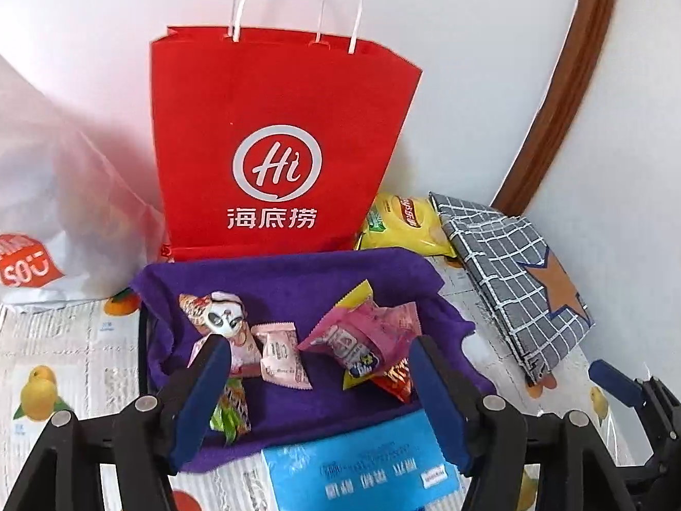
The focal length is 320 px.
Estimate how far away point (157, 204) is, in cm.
38.2
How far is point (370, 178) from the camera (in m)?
0.319
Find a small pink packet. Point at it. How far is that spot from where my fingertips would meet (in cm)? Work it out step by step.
Where the fingertips would meet: at (319, 340), depth ≈ 13.1 cm
Small pink packet: at (282, 356), depth ≈ 29.3 cm
Forward = object depth - fingertip depth = 29.3 - 13.1 = 16.2 cm
Right of the fingertips ≈ -3.6 cm
Down from the fingertips ≈ 5.9 cm
Total distance = √(forward² + right² + down²) = √(16.2² + (-3.6)² + 5.9²) = 17.6 cm
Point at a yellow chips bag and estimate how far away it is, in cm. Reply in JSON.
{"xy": [402, 225], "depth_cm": 44.5}
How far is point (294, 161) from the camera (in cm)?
28.3
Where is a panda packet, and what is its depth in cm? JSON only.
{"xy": [221, 321], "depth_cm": 26.4}
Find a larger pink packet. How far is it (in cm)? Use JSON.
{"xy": [360, 333], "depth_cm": 28.4}
